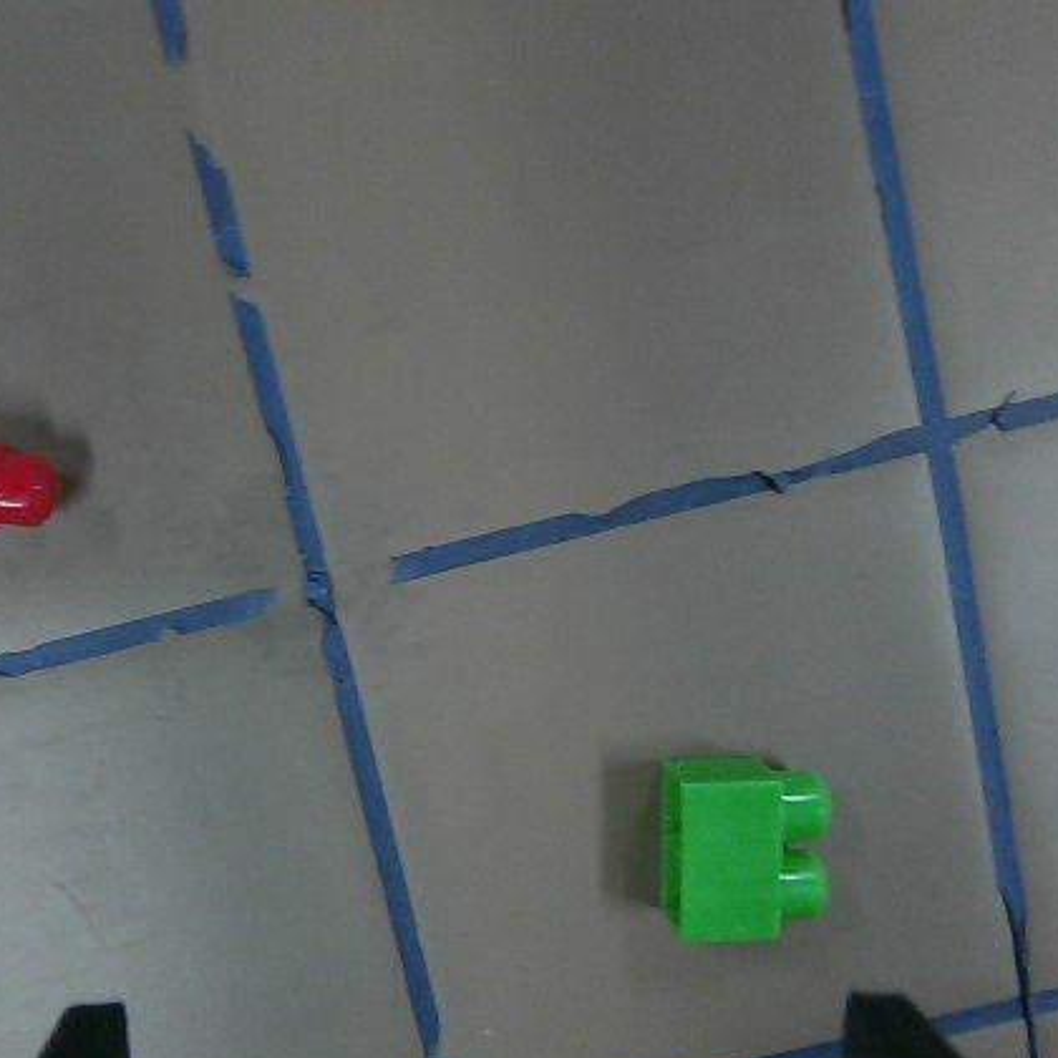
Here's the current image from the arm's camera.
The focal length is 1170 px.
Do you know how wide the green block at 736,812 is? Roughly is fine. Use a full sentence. The width of the green block at 736,812 is 6 centimeters.
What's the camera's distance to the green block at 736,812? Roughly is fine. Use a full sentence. From the lens, the green block at 736,812 is about 43 centimeters away.
